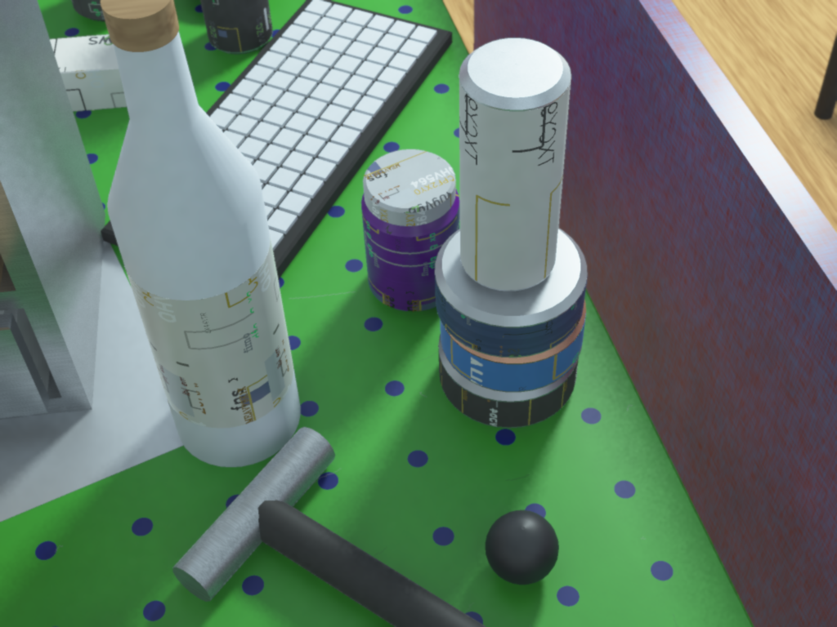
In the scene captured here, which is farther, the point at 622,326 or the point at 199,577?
the point at 622,326

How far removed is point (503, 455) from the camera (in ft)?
2.33

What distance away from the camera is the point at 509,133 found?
1.857 ft

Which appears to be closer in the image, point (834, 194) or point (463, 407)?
point (463, 407)

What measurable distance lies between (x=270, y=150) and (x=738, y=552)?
0.44 m

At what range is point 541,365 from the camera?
0.68m

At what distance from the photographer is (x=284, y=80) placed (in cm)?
92.1

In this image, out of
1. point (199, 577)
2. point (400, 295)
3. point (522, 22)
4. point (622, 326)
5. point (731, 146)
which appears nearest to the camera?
point (199, 577)

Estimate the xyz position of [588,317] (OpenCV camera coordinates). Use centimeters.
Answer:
(11.0, 0.2, 78.0)

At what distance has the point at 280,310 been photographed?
0.66 metres

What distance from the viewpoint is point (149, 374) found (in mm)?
759

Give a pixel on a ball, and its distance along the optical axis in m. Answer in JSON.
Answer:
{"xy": [521, 547], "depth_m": 0.629}

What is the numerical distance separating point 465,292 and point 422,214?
81mm

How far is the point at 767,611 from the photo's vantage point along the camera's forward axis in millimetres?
818

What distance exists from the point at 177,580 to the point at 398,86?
0.42 metres

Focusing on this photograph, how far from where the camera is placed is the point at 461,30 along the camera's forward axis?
2003 mm

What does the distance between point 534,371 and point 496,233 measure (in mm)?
100

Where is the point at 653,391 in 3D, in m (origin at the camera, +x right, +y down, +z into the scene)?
(0.185, 0.061, 0.946)

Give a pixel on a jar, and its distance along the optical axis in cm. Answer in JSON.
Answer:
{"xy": [407, 225], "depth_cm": 72.3}
